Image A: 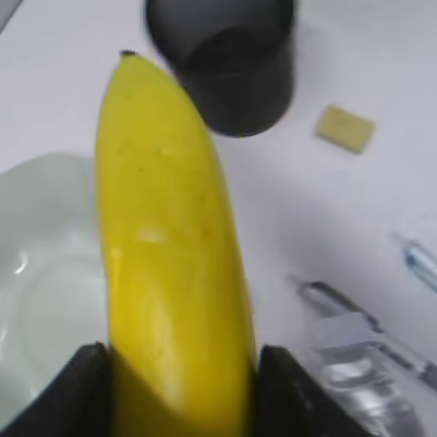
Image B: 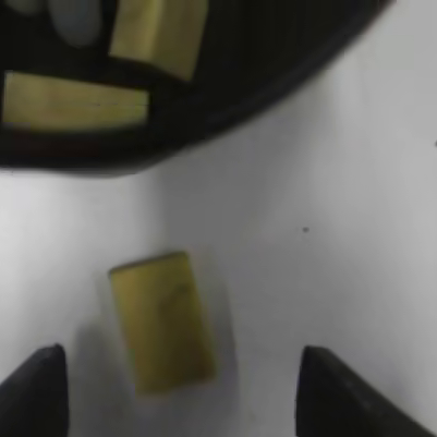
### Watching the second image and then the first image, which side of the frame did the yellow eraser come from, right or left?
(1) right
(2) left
2

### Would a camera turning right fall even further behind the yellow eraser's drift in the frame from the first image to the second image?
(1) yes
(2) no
1

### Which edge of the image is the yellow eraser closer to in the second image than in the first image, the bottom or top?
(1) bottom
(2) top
1

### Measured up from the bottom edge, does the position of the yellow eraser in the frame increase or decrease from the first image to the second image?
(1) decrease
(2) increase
1

